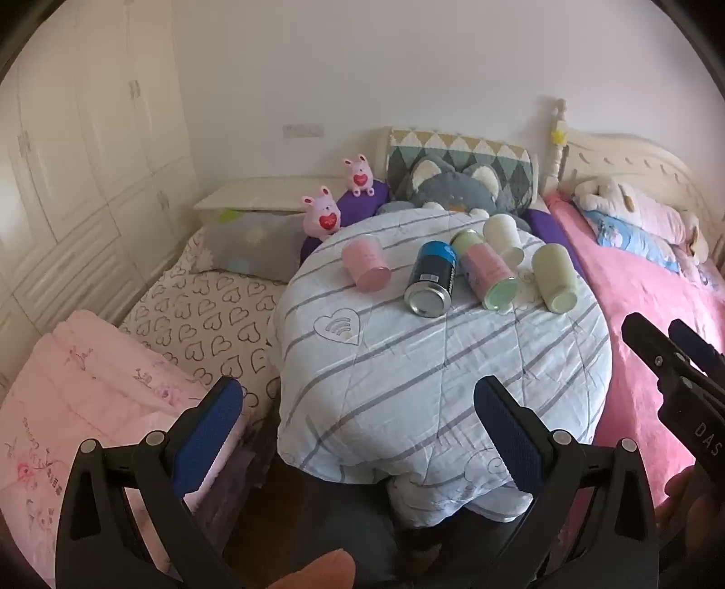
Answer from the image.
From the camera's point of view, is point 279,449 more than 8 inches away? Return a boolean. true
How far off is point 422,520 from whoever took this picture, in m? 0.309
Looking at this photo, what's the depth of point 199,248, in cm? 126.1
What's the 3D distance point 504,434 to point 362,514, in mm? 396
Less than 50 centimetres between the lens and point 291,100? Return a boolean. false
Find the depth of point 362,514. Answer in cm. 34.3
